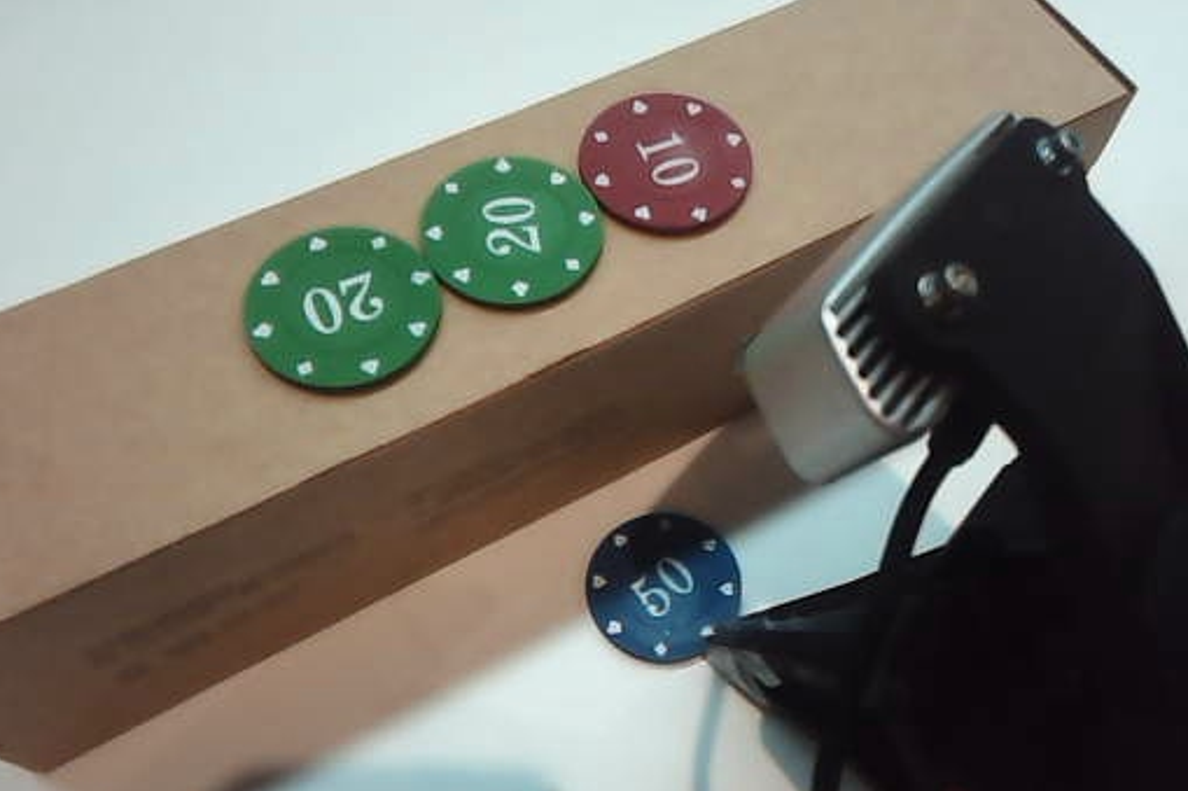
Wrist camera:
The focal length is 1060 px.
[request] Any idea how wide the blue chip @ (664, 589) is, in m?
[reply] 0.039 m
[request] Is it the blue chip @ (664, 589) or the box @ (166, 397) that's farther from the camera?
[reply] The blue chip, I'd say.
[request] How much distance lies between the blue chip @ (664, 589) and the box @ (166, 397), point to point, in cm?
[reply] Straight line: 12.1 cm.
